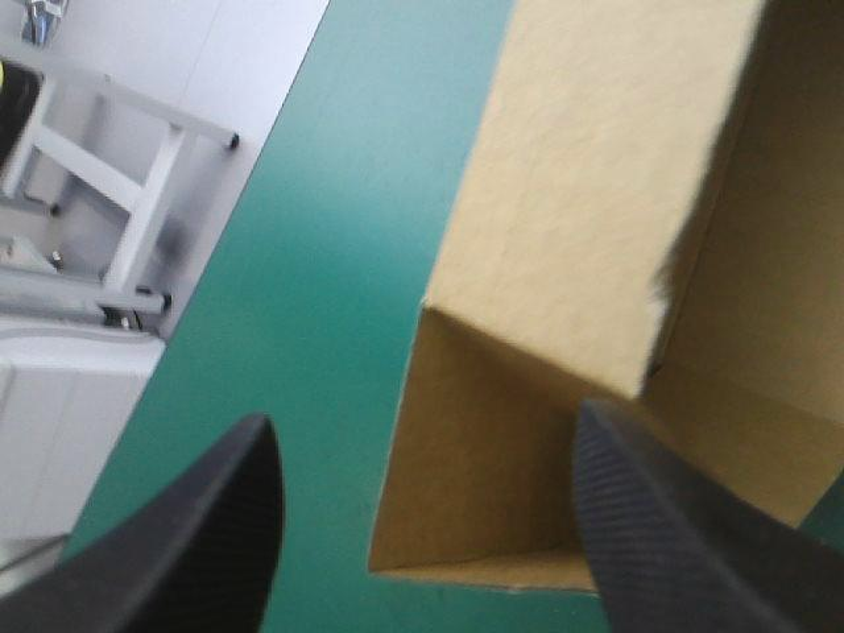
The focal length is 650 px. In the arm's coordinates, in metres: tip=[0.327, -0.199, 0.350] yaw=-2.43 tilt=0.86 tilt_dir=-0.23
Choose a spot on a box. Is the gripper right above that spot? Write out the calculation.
Box: at (642, 253)
Spot straight below the gripper: (722, 469)
Gap right in the image ≈ 0.013 m (measured in the arm's xy plane; from this camera angle, the point appears left of the landing spot)
Gap up in the image ≈ 0.069 m
Image right, in the arm's axes = (cos(yaw), sin(yaw)) = (cos(-2.43), sin(-2.43)) = (-0.757, -0.653)
Image up, in the arm's axes = (-sin(yaw), cos(yaw)) = (0.653, -0.757)
Move = gap right · image right + gap up · image up = 0.013 · (-0.757, -0.653) + 0.069 · (0.653, -0.757) = (0.035, -0.061) m
Target = tip + move = (0.327, -0.199) + (0.035, -0.061) = (0.362, -0.260) m
Length of the move = √(0.035² + (-0.061)²) = 0.070 m
Lined up (within 0.02 m)? 0.070 ≥ 0.02, so no
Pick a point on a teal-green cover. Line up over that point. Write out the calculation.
Teal-green cover: at (297, 329)
Spot straight below the gripper: (722, 469)
Gap right in the image ≈ -0.302 m
Gap up in the image ≈ 0.118 m
Image right, in the arm's axes = (cos(yaw), sin(yaw)) = (cos(-2.43), sin(-2.43)) = (-0.757, -0.653)
Image up, in the arm's axes = (-sin(yaw), cos(yaw)) = (0.653, -0.757)
Move = gap right · image right + gap up · image up = -0.302 · (-0.757, -0.653) + 0.118 · (0.653, -0.757) = (0.306, 0.108) m
Target = tip + move = (0.327, -0.199) + (0.306, 0.108) = (0.633, -0.091) m
Length of the move = √(0.306² + 0.108²) = 0.324 m
Lined up before moving (within 0.02 m)? 0.324 ≥ 0.02, so no
